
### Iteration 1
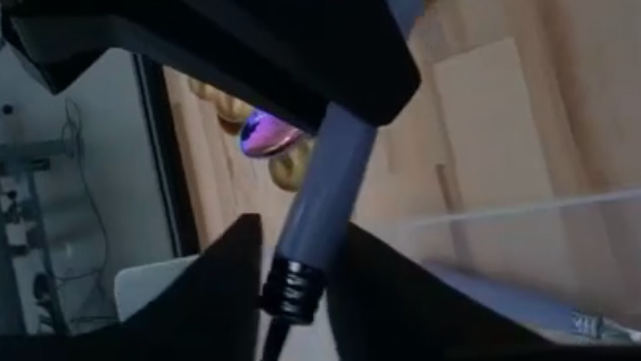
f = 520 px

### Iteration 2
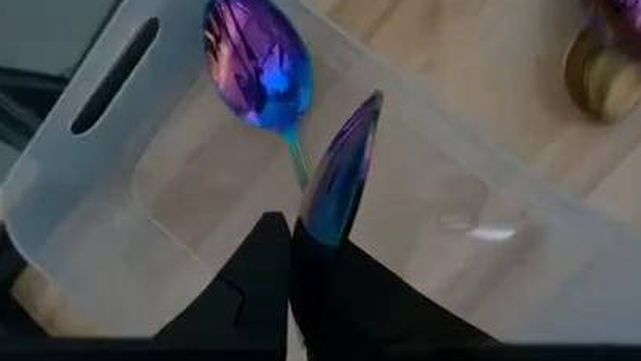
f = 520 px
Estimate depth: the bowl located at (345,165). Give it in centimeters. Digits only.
9.2
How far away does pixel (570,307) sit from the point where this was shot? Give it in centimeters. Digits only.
23.7
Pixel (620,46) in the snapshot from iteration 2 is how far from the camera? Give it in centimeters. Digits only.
20.7
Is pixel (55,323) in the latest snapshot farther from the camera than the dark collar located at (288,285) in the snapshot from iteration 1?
Yes.
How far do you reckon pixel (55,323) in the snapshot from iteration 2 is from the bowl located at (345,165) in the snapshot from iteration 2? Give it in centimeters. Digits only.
24.4
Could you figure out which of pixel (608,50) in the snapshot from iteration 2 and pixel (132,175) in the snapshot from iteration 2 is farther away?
pixel (132,175) in the snapshot from iteration 2
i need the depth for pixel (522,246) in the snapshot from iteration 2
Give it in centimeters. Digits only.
23.7
